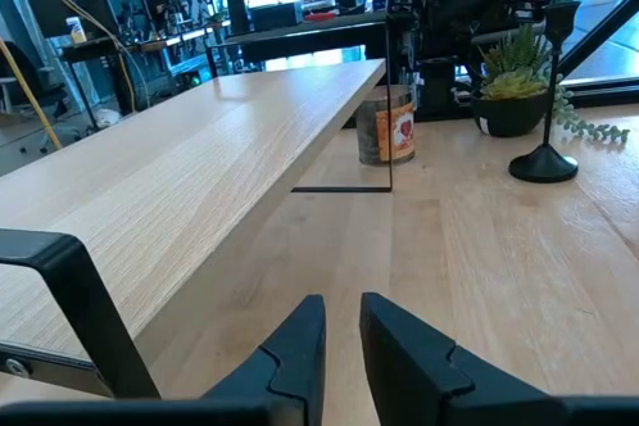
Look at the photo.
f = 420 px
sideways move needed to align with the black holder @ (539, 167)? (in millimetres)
256 mm to the right or so.
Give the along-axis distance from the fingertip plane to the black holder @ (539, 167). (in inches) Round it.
Roughly 14 in.
